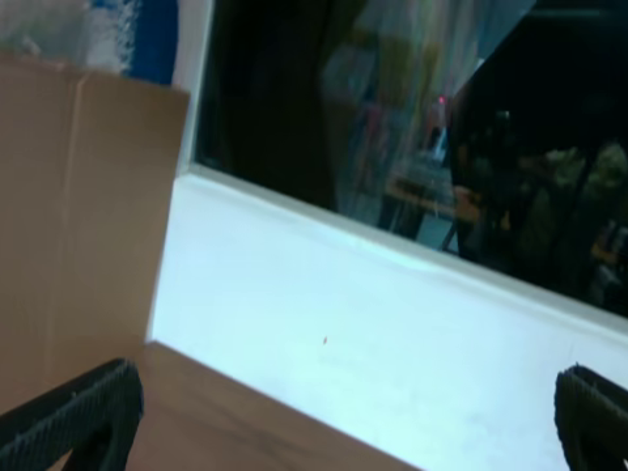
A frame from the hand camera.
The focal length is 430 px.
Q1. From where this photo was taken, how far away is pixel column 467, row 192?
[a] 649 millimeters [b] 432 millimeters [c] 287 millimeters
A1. a

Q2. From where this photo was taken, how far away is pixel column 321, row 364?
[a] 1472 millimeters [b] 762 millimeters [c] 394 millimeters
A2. b

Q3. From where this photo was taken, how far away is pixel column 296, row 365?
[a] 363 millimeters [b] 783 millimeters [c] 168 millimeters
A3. b

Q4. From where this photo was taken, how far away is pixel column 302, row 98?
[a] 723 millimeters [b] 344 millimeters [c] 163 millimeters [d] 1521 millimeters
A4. a

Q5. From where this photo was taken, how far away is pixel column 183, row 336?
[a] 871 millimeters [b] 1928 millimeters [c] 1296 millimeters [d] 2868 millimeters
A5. a

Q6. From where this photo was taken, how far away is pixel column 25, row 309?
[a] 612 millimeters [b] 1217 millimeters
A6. a

